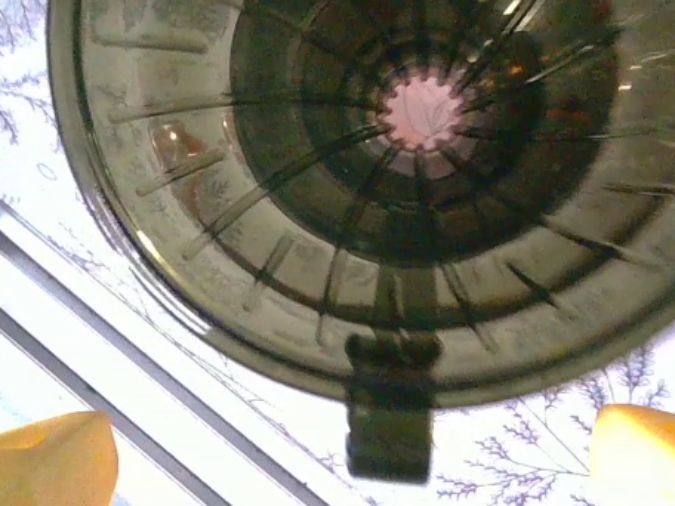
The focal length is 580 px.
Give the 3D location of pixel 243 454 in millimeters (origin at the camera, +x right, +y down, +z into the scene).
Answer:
(-41, 88, 259)

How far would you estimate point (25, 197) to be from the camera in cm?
26.8

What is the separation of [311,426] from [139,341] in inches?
3.38

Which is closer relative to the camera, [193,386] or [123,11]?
[123,11]

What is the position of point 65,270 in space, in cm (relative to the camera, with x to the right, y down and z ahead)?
(-12.5, 0.8, 26.7)

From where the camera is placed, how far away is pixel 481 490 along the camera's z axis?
0.24 m

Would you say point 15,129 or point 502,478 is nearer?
point 502,478

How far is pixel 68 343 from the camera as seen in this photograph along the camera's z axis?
0.886 ft

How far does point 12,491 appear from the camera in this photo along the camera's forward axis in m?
0.07

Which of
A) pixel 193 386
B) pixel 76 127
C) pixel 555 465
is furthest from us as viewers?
pixel 193 386

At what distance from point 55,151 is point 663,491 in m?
0.27

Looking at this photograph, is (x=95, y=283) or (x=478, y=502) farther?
(x=95, y=283)

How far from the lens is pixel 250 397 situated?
0.26 meters

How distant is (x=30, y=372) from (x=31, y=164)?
97mm

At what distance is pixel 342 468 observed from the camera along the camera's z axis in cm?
25.3

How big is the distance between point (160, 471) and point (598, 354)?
237mm

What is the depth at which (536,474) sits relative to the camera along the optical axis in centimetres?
23.9

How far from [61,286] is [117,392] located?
0.182 ft

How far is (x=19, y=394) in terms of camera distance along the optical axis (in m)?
0.28

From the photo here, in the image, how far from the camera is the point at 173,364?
10.31 inches

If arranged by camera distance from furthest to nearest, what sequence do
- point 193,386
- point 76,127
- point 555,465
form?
point 193,386 → point 555,465 → point 76,127

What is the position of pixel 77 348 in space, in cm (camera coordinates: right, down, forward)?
(-11.9, 4.4, 27.0)
